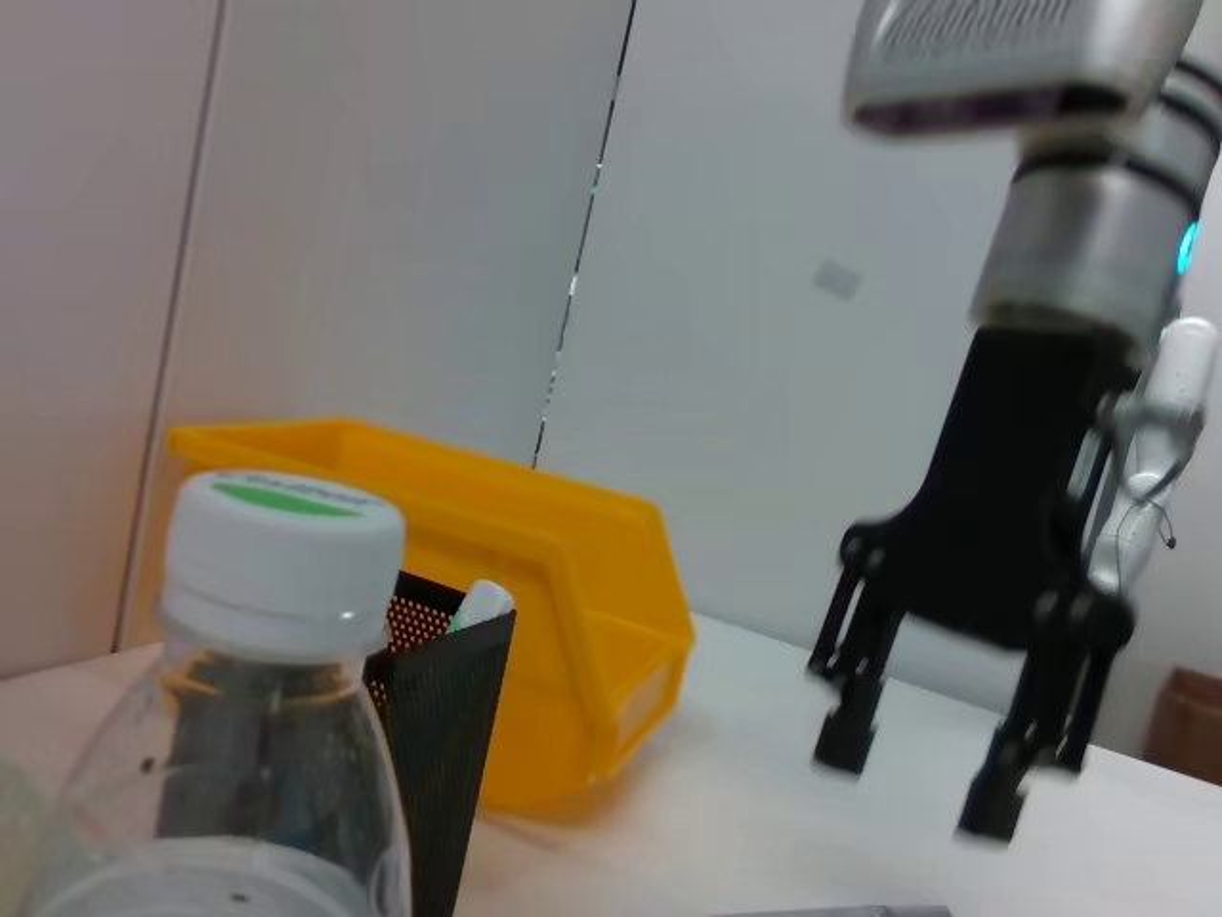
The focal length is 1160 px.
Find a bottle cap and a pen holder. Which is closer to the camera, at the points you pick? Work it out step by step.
Bottle cap: at (281, 562), depth ≈ 15.3 cm
Pen holder: at (434, 682), depth ≈ 33.5 cm
Compare the depths: 15.3 < 33.5
Answer: bottle cap
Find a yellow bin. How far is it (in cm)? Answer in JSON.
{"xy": [587, 721], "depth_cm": 44.8}
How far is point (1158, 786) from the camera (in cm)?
69.4
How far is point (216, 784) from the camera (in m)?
0.157
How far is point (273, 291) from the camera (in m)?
0.595
